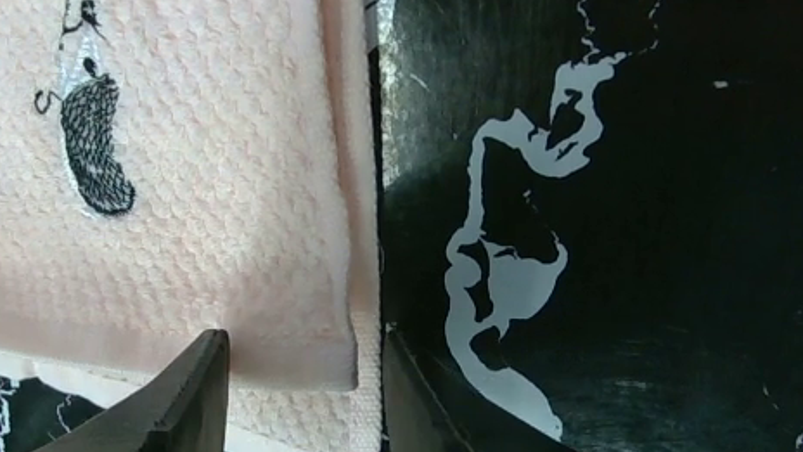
the towel at [61, 122] left-right offset from the fingertips:
left: 5.8 cm
lens-to-towel at [61, 122] distance:
16.1 cm
